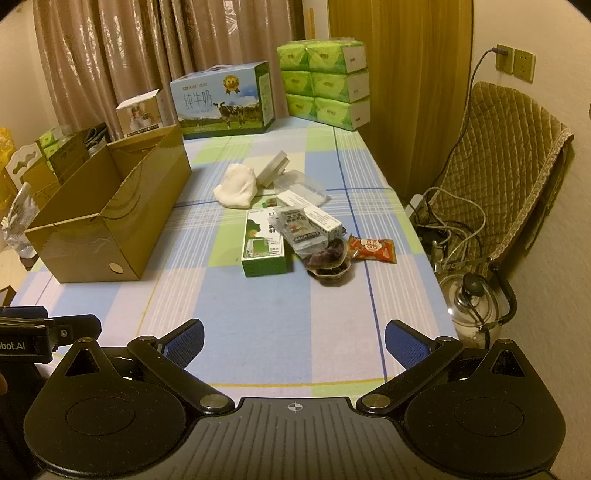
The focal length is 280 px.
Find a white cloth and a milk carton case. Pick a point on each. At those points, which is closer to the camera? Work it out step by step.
White cloth: at (236, 190), depth: about 48.6 cm
Milk carton case: at (224, 99), depth: about 66.5 cm
Compare the depths: 48.6 < 66.5
Answer: white cloth
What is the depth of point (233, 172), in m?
0.487
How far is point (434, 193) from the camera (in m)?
1.020
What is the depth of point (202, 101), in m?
0.678
